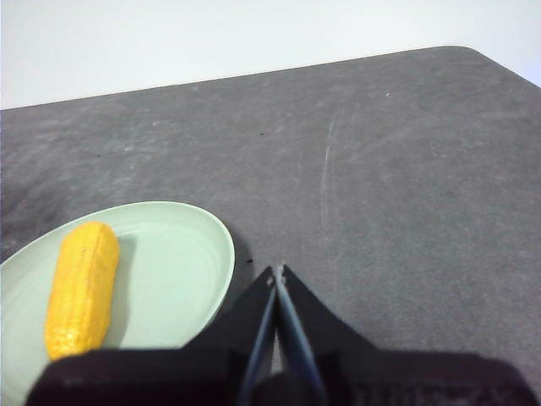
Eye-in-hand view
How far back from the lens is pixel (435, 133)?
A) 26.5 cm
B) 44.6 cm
B)

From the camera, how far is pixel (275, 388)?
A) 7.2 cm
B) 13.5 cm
A)

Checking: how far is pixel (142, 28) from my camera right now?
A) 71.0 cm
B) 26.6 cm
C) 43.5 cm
A)

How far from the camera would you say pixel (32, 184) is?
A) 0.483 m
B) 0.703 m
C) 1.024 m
A)

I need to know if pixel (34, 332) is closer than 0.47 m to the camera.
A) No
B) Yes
B)

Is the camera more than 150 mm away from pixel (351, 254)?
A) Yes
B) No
A)

